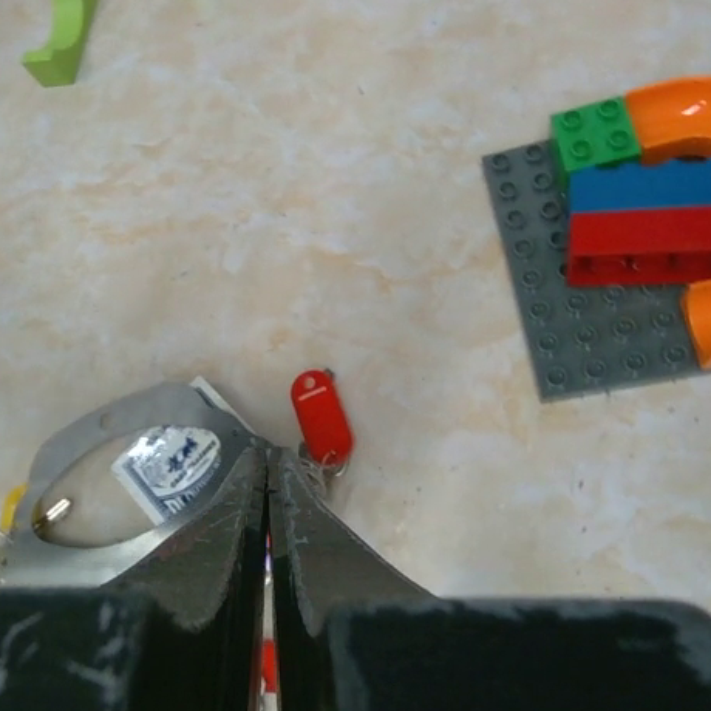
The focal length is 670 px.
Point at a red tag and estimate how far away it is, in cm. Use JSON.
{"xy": [322, 416], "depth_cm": 32.3}
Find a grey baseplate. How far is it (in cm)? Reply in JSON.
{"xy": [620, 339], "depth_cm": 28.7}
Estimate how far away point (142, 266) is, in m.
0.388
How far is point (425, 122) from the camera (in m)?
0.358
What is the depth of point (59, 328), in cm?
39.3
